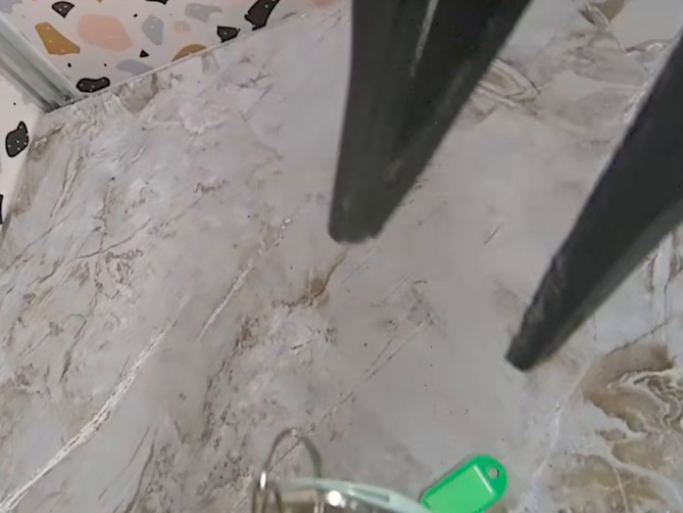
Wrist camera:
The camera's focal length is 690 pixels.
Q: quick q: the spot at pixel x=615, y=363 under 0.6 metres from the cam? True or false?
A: true
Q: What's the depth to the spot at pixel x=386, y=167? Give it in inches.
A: 5.2 inches
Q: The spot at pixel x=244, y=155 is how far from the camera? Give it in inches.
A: 22.5 inches
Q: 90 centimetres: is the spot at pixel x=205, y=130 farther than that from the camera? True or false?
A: false
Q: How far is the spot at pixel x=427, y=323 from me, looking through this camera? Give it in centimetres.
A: 43.5 centimetres
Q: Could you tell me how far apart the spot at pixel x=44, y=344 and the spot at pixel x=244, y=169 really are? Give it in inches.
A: 9.0 inches
